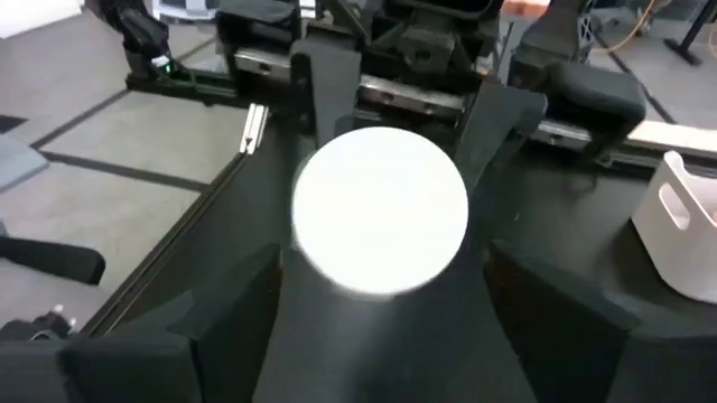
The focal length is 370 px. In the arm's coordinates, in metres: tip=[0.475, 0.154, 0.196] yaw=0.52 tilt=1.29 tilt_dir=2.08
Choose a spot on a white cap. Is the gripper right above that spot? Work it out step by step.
White cap: at (379, 211)
Where the gripper would land: (391, 262)
Error right in the picture ≈ -0.006 m
Error up in the picture ≈ -0.007 m (measured in the arm's xy plane; from this camera angle, the point appears above the landing spot)
Picture right, in the arm's axes = (cos(yaw), sin(yaw)) = (cos(0.52), sin(0.52)) = (0.868, 0.497)
Picture up, in the arm's axes = (-sin(yaw), cos(yaw)) = (-0.497, 0.868)
Move = error right × picture right + error up × picture up = -0.006 × (0.868, 0.497) + (-0.007) × (-0.497, 0.868) = (-0.002, -0.009) m
Target = tip + move = (0.475, 0.154) + (-0.002, -0.009) = (0.473, 0.145) m
Distance to move = √((-0.002)² + (-0.009)²) = 0.009 m
Lined up (within 0.02 m)? 0.009 < 0.02, so yes
